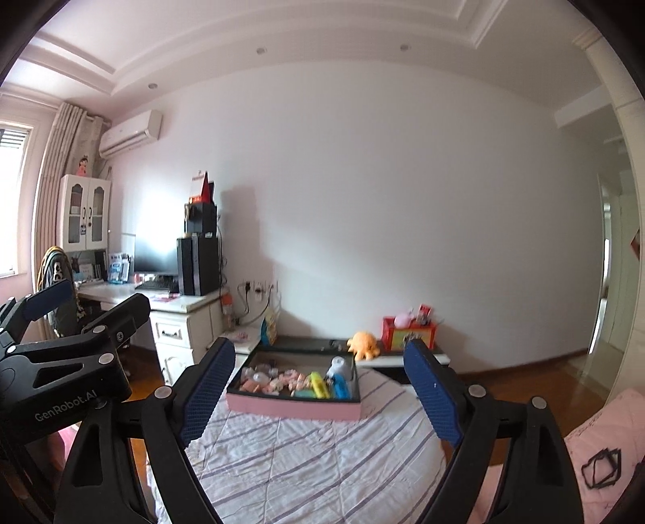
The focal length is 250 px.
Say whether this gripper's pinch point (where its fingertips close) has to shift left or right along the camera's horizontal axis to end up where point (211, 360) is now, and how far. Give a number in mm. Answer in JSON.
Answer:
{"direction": "left", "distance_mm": 43}

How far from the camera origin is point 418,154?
4.944 ft

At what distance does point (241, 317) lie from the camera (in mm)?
1718

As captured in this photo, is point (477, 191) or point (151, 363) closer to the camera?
point (477, 191)

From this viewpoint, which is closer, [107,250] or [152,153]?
[152,153]

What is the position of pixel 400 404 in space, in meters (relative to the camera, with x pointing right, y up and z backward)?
(0.185, -0.288, -0.483)

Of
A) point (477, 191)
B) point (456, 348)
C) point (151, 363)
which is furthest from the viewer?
point (151, 363)

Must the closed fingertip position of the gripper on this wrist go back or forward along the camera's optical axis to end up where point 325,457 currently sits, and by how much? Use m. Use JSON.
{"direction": "forward", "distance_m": 0.214}

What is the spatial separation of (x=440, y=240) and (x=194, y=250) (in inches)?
62.98

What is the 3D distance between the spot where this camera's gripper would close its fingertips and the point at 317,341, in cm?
155.6

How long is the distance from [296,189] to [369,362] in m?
1.19

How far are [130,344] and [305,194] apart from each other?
7.365 ft

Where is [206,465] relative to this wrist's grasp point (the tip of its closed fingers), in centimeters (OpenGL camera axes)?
(-18.4, -27.5, -16.1)

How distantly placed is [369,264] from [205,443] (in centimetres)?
144.3

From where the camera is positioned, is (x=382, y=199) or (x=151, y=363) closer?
(x=382, y=199)

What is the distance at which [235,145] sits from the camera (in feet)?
5.28

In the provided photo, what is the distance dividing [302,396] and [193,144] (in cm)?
202.2

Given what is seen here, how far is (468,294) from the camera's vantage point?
158.0 centimetres

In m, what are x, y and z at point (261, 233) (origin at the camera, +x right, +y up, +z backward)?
(-0.387, 0.292, -1.660)

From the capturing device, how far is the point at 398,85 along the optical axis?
143.8cm

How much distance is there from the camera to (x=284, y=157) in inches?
62.65

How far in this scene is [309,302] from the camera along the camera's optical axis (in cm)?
168.3

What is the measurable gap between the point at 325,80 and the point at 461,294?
6.294 ft

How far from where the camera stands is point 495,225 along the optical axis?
1.50m

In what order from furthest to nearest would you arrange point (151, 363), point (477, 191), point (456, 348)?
point (151, 363) → point (456, 348) → point (477, 191)

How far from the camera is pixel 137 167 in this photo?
170.9cm

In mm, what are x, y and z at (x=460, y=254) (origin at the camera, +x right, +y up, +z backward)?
(1012, 157, -1557)
